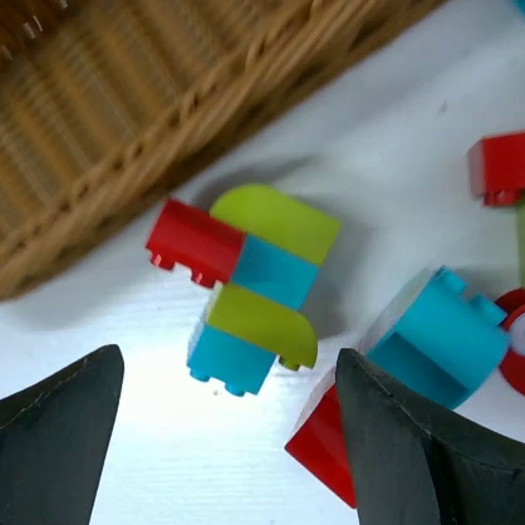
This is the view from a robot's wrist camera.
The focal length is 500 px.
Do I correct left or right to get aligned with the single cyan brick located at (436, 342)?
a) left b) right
b)

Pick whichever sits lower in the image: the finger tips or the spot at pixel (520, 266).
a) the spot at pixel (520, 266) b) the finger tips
b)

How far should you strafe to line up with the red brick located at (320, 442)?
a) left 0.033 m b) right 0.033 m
b)

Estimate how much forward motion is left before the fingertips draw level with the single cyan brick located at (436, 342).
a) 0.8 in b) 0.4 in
b)

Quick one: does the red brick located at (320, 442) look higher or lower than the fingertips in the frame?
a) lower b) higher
a)

